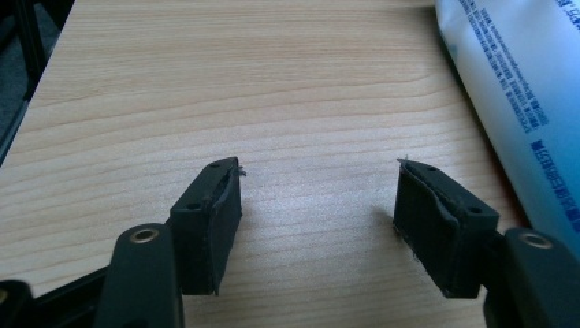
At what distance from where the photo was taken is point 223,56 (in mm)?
151

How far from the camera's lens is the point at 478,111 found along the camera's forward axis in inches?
4.94

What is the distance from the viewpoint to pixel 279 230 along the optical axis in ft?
0.349

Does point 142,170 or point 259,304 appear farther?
point 142,170

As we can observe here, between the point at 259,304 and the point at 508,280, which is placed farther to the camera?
the point at 259,304

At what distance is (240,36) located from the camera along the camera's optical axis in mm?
159

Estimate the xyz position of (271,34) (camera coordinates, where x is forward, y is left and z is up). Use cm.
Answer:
(16.0, 1.0, 7.0)

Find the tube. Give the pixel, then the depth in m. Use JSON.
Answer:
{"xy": [513, 96], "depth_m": 0.108}

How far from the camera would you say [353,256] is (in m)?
0.102

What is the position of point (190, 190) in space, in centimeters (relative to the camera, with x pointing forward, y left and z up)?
(7.5, 2.5, -0.7)

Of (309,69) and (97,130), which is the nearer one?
(97,130)

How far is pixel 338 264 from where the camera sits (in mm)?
101

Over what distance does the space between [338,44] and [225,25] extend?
6.4 cm

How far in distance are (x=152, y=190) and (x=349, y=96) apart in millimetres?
94

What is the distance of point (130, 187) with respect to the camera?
0.371 feet

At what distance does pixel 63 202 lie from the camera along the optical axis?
0.358 ft

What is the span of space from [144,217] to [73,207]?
2.7cm
